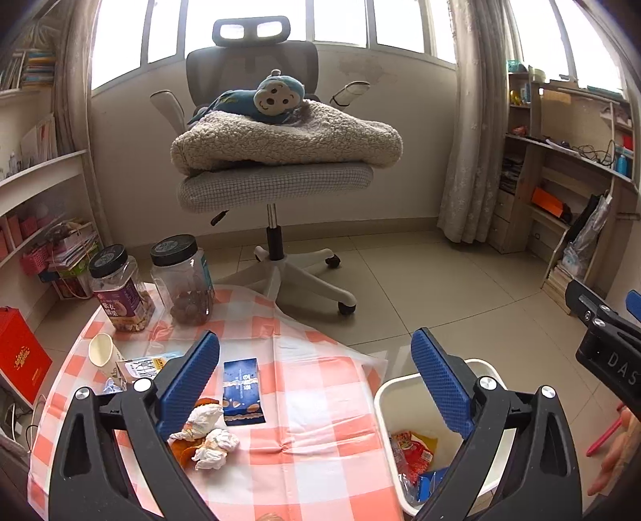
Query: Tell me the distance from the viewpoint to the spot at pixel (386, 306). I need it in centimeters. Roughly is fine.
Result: 88 centimeters
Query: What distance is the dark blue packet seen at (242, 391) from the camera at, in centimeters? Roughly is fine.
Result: 31 centimeters
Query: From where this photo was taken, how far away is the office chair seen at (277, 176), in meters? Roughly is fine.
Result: 0.47 meters
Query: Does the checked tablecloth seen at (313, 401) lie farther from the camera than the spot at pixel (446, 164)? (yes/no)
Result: no
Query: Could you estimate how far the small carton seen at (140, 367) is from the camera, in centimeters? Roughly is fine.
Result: 27 centimeters
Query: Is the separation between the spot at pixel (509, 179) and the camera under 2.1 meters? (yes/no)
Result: yes
